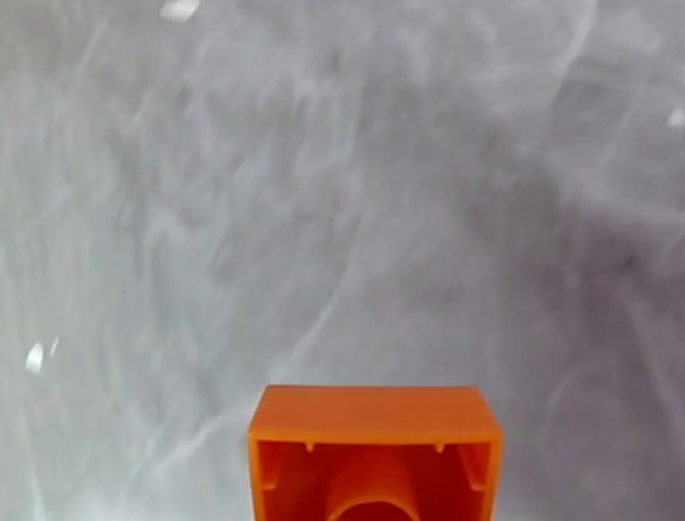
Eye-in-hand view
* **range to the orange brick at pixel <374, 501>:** 2.9in
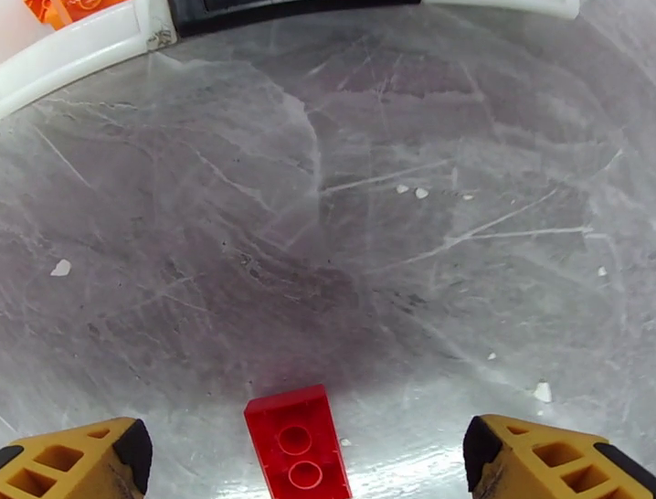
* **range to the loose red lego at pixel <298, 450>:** 5.2in
